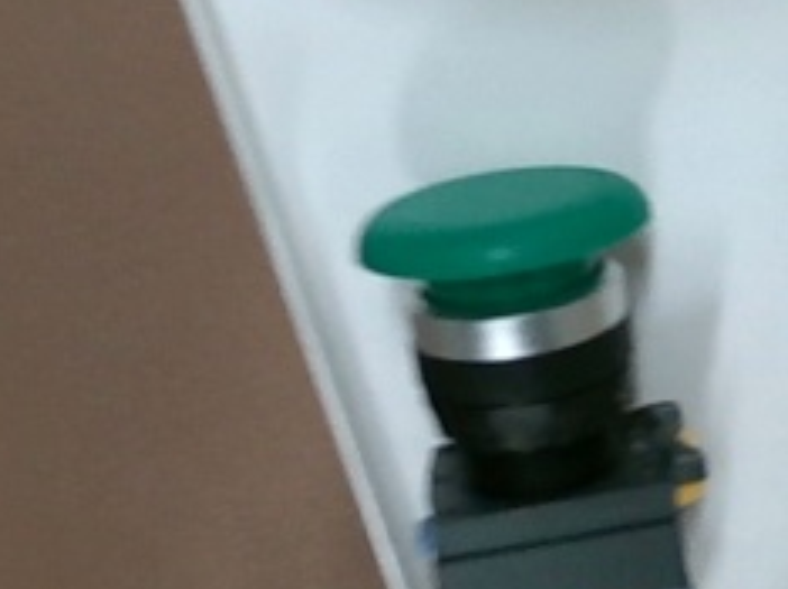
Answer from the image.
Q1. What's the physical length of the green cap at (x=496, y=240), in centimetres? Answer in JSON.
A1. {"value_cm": 3.7}

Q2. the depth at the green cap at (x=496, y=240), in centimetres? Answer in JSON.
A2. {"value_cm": 16.4}

